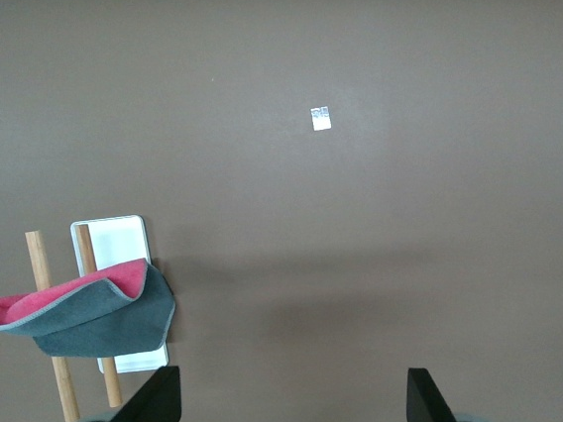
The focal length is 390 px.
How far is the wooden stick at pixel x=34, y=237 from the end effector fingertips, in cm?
About 41.9 centimetres.
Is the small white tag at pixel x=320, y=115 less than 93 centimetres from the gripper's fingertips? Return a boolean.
True
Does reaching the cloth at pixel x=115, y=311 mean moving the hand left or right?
Left.
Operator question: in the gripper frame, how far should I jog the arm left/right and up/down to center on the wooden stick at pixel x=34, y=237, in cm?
31.6 centimetres left; 2.9 centimetres up.
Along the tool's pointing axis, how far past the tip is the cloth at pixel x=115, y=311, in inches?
About 12.4 inches.
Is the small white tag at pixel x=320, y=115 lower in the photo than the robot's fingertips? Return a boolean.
False.
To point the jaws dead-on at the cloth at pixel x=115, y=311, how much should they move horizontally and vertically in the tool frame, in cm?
25.0 centimetres left; 7.0 centimetres down.
